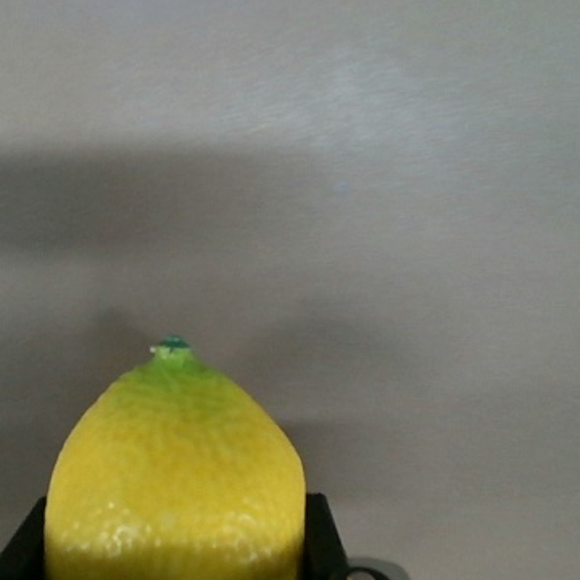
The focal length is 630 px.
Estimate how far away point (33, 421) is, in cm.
19.7
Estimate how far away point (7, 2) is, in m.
0.174
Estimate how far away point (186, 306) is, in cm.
19.1
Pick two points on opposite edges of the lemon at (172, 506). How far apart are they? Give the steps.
Real size ≈ 5.2 cm
Opposite edges: (47, 506), (303, 506)
Size in the image = 303 − 47 = 256 px
